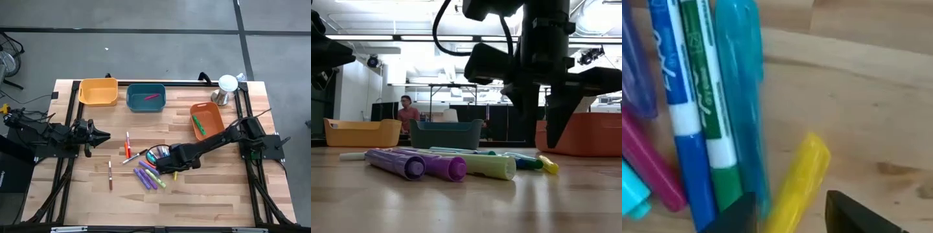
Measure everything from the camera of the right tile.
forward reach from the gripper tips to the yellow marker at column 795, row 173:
2 centimetres
